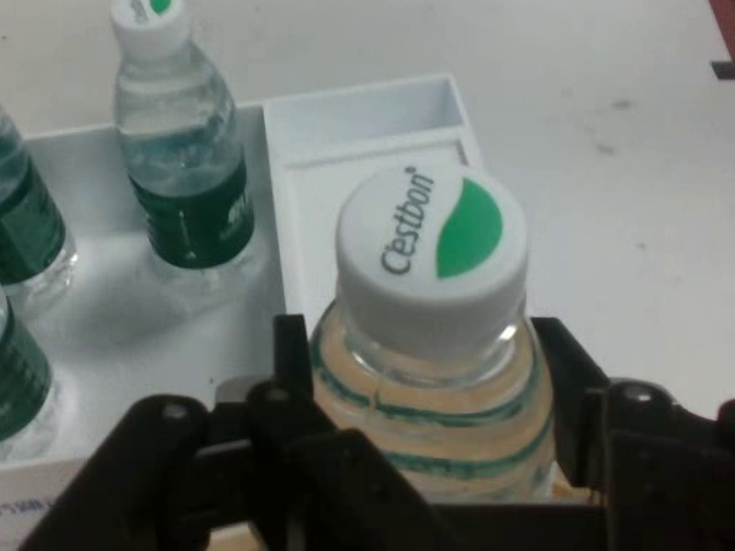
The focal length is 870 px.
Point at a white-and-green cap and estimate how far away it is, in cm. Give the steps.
Position in the image: (431, 238)
Endpoints: (432, 166), (432, 358)
Size in the image = 358 - 166 = 192 px
Actual size ≈ 3.3 cm
Distance = focal length × actual size / size in the image = 870 × 3.3 / 192 = 15.0 cm
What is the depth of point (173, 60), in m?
0.376
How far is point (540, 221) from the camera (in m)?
0.503
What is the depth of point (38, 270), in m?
0.476
